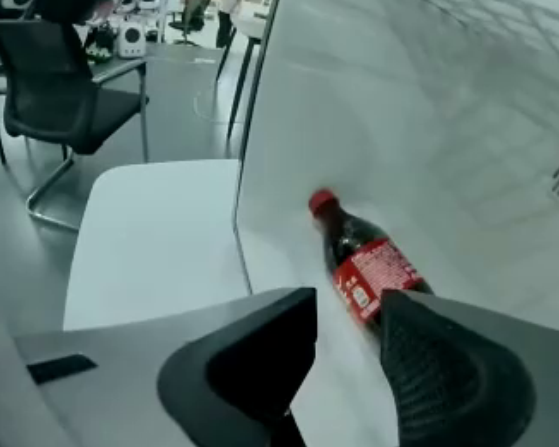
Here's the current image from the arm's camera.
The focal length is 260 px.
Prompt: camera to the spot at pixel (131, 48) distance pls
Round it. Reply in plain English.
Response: It's 291 cm away.

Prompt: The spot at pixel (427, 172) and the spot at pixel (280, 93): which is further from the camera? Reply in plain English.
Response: The spot at pixel (427, 172), I'd say.

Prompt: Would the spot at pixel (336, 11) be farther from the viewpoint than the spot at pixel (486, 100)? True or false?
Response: false

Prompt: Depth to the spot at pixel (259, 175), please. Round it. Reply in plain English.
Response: Its depth is about 24 cm.

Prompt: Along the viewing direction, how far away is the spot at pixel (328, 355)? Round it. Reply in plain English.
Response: I'd say 24 cm.

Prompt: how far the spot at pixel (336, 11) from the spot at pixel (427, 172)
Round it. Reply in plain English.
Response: They're about 20 cm apart.

